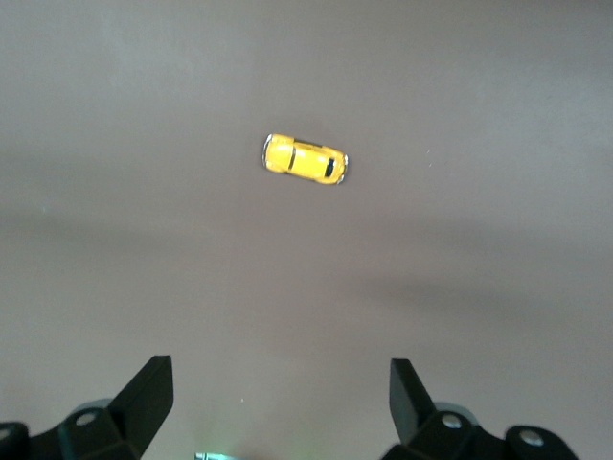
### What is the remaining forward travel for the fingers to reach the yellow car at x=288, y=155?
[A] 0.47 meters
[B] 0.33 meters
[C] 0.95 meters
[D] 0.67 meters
[B] 0.33 meters

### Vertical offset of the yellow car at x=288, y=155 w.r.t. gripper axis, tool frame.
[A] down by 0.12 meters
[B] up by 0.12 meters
[B] up by 0.12 meters

